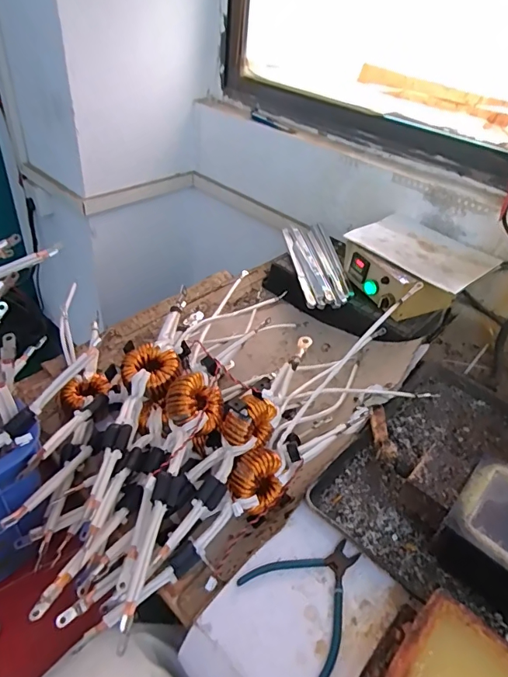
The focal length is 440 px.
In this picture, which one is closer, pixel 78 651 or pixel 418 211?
pixel 78 651

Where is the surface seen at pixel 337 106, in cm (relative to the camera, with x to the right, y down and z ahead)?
(20.5, -56.8, 107.9)

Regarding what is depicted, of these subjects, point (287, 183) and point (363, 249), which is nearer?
point (363, 249)

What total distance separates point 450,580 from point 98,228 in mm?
1151

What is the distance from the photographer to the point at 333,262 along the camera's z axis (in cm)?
100.9

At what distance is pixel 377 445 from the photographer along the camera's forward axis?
631 millimetres

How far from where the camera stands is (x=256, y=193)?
134.3 cm

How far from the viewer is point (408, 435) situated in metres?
0.69

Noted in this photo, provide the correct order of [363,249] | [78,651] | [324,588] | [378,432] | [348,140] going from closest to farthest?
[78,651] < [324,588] < [378,432] < [363,249] < [348,140]

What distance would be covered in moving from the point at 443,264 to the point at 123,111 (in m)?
0.91

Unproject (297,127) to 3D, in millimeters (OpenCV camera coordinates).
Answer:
(114, -548, 1145)

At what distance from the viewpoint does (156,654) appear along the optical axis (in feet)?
1.65

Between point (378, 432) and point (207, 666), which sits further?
point (378, 432)

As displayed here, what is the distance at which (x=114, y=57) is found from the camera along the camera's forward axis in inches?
42.19

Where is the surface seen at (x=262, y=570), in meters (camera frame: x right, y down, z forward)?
(0.010, 0.271, 0.514)

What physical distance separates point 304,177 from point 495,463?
883 millimetres

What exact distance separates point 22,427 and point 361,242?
688mm

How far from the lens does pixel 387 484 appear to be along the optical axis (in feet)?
2.04

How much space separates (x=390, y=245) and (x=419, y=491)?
506 mm

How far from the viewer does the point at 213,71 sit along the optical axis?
1280 mm

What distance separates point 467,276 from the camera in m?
0.82

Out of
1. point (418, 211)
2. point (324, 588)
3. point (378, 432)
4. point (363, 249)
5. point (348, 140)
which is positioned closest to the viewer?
point (324, 588)

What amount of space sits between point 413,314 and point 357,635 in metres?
0.56
